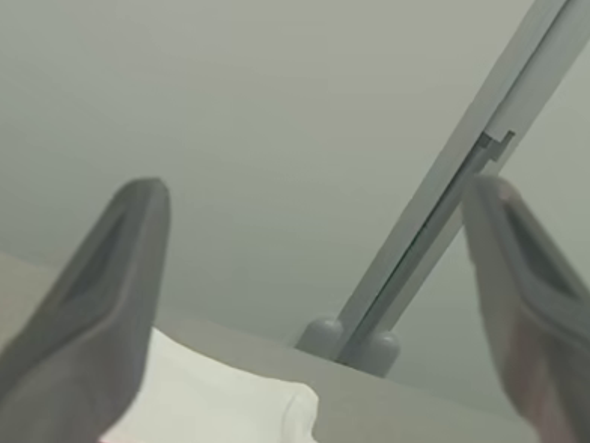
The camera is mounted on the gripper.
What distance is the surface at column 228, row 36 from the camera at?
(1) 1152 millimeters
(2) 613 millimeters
2
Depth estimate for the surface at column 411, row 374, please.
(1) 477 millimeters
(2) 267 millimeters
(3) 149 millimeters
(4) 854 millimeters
4
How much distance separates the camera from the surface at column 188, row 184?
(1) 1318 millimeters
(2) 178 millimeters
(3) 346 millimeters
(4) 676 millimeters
4
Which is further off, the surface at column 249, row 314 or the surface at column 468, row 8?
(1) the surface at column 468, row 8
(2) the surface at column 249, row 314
2
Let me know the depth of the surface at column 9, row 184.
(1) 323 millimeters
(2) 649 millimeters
2
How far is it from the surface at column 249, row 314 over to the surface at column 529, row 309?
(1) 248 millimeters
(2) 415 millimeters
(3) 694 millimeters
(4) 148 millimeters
3
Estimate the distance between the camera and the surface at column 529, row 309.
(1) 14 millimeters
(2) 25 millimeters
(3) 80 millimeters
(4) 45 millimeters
3
